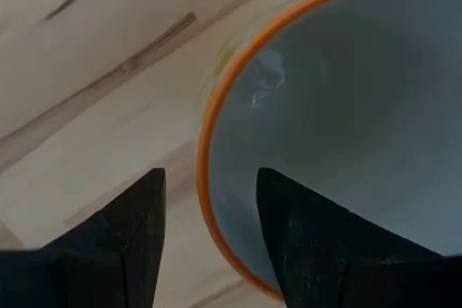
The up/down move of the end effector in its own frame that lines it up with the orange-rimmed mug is 0.5 inches up.
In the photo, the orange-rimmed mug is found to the right of the gripper.
